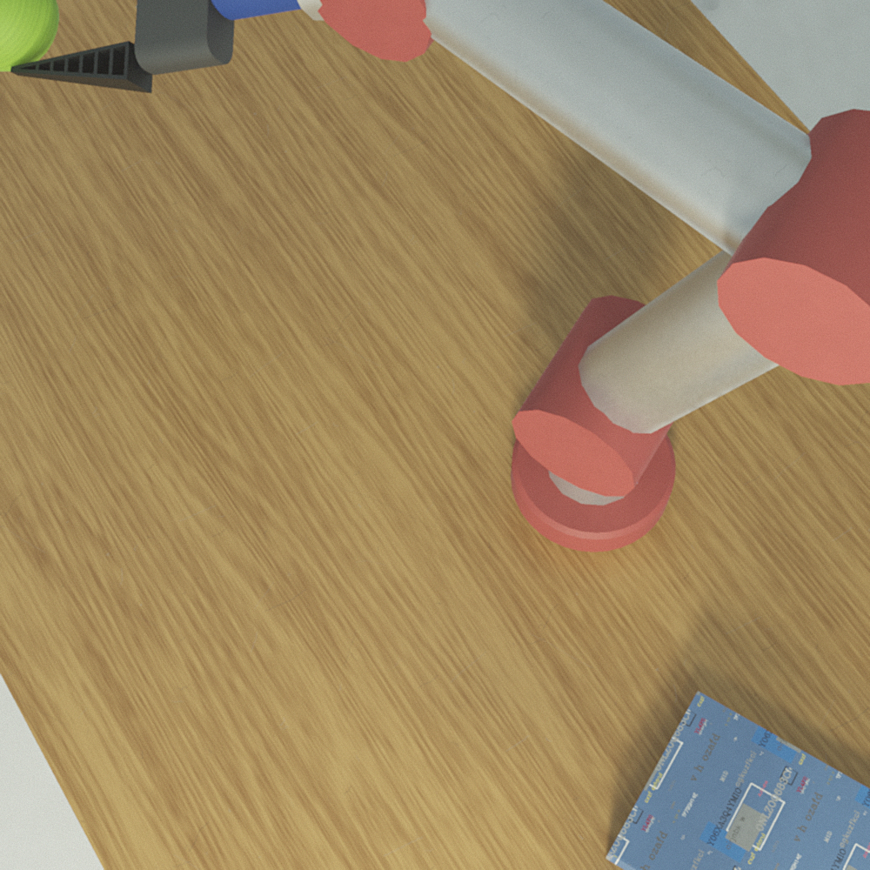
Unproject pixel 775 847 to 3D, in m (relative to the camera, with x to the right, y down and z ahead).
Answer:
(0.242, 0.293, 1.068)

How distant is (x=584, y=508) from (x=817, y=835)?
293 mm

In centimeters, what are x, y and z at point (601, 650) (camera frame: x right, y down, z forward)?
(12.8, 16.5, 115.5)

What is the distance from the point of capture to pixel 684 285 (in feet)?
2.963

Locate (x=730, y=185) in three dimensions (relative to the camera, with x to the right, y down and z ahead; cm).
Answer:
(15.6, -13.2, 79.5)

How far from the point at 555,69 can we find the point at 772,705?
0.532 meters

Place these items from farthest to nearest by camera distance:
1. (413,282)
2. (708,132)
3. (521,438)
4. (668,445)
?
(413,282)
(668,445)
(521,438)
(708,132)

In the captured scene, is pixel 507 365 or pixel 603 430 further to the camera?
pixel 507 365

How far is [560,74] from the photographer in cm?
85.5

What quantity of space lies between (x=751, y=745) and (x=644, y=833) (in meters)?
0.103

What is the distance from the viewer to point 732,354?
2.852 ft

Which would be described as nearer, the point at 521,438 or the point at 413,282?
the point at 521,438

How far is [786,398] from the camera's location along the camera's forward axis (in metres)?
1.246

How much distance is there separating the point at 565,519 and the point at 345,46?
52.6 cm

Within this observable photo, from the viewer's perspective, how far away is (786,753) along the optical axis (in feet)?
3.597

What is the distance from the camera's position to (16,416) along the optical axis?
124.4cm

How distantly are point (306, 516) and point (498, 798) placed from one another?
269 millimetres

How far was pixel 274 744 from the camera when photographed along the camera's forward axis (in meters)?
1.126

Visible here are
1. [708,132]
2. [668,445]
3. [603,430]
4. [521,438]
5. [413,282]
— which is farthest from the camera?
[413,282]

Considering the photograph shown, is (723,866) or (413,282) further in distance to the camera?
(413,282)

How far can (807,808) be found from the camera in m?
1.079

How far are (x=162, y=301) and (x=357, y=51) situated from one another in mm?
313

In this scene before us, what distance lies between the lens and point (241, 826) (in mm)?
1100
